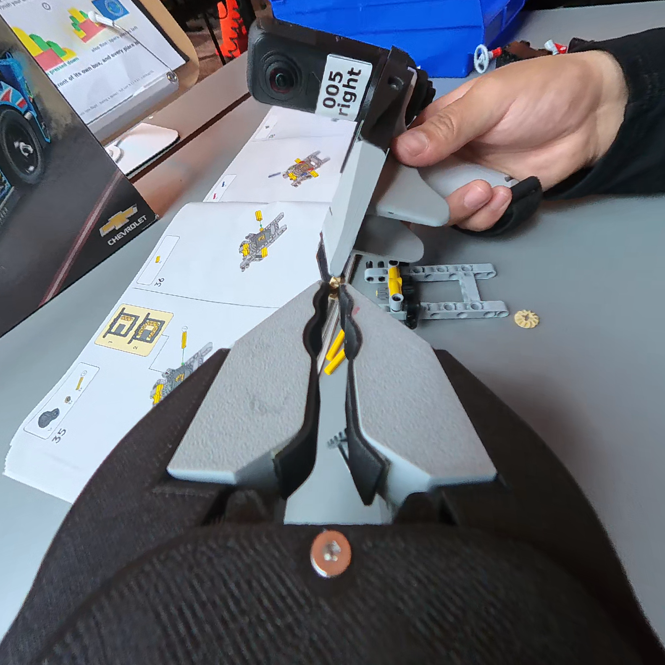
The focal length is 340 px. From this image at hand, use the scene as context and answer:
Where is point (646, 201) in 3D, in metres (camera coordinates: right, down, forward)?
(0.221, -0.092, 0.232)

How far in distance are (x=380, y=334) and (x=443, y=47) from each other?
0.444 metres

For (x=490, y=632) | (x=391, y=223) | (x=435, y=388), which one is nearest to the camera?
(x=490, y=632)

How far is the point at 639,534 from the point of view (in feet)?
0.467

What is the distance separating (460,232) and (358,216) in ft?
0.455

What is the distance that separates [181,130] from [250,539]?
1.946 ft

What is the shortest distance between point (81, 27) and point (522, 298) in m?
0.530

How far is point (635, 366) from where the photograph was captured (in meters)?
0.177

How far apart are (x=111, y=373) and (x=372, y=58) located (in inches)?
11.22

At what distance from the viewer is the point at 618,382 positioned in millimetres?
175

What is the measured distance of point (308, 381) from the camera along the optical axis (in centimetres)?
8.6

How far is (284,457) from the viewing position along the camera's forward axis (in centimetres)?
6.9

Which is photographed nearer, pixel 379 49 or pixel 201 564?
pixel 201 564

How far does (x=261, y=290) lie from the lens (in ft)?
0.856

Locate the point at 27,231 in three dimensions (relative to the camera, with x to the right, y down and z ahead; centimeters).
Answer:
(-26.4, -8.8, 29.2)

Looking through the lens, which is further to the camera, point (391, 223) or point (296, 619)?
point (391, 223)

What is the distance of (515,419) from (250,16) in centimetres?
266.1

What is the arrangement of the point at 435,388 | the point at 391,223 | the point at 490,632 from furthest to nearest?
the point at 391,223, the point at 435,388, the point at 490,632

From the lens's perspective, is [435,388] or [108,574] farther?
[435,388]

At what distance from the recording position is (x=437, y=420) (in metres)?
0.076

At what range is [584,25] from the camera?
1.295ft

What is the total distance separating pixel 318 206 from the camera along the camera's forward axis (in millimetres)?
291

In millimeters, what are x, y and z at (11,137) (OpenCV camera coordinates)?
(-249, -152, 258)
